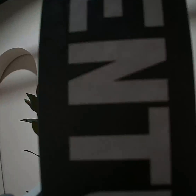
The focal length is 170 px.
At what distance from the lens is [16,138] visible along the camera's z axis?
1.962 metres

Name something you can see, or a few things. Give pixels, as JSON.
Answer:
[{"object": "book", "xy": [119, 96]}]

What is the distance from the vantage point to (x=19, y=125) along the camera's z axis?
6.489ft

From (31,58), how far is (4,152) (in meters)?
1.151

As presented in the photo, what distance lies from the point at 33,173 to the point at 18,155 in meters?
0.280

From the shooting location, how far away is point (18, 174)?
1.871 metres

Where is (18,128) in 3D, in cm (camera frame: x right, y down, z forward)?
(-92.5, 33.5, 197.8)

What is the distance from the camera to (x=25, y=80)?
2074 millimetres

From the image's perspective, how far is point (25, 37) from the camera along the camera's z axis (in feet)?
6.432

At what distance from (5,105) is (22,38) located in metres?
0.811

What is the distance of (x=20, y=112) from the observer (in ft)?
6.585

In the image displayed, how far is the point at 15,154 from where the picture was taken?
6.343 feet

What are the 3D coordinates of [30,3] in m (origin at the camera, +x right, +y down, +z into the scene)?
(-0.803, -1.120, 2.044)

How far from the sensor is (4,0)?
7.435 ft
